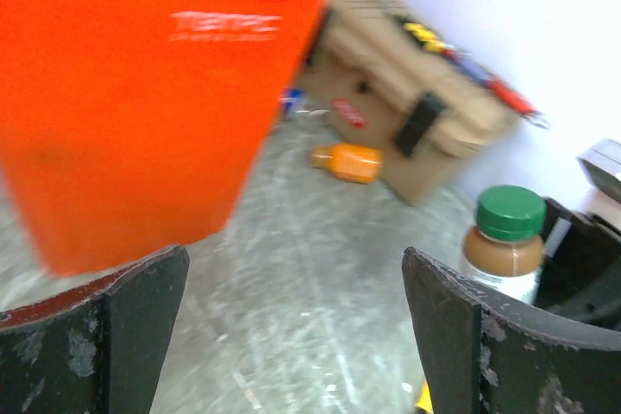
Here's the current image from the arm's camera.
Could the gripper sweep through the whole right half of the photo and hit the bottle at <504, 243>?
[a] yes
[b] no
a

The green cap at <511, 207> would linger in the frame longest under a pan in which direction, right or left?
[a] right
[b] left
a

